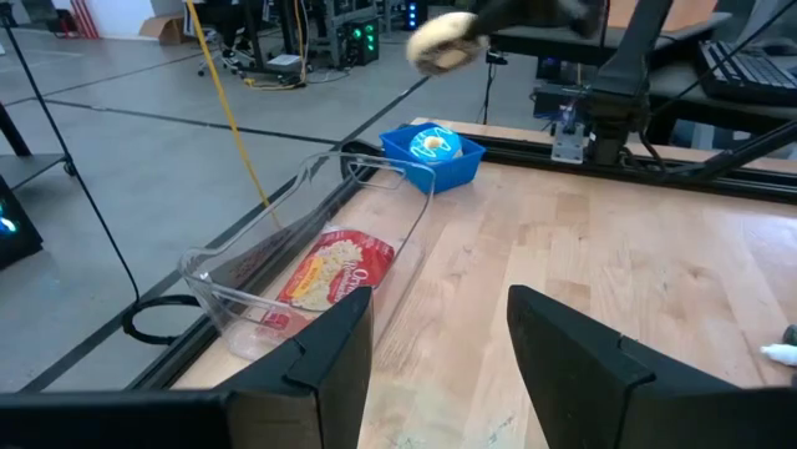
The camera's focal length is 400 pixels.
Query: I'm aiming for the red food packet: left or right from here?
Result: Left
Query: Along the direction of approach, how far does the red food packet lie ahead of the tips?
Result: Approx. 0.318 m
